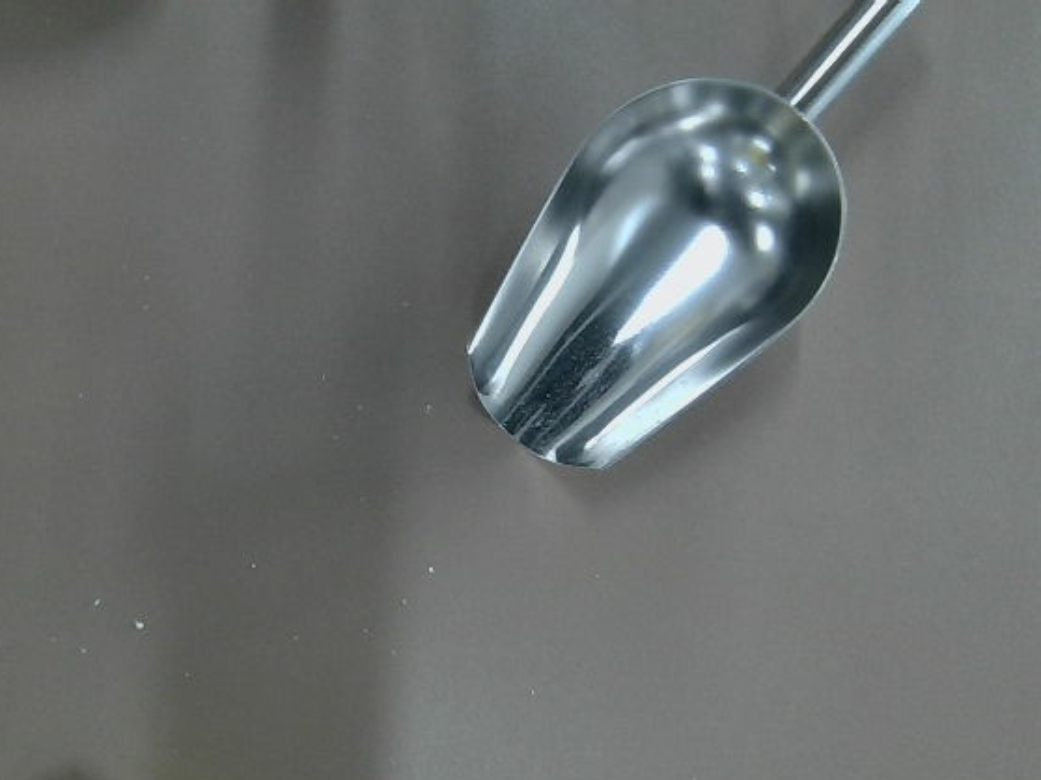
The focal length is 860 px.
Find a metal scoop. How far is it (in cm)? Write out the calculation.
Pixel: (683, 241)
Opposite edges: (611, 115), (805, 309)
Span in the image = √((805 - 611)² + (309 - 115)²) = 274 px
Physical span ≈ 9.4 cm
Depth = focal length × physical span / span in the image = 860 × 9.4 / 274 = 29.5 cm
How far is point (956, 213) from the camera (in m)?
0.330
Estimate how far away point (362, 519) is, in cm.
33.8
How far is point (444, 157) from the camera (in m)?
0.342
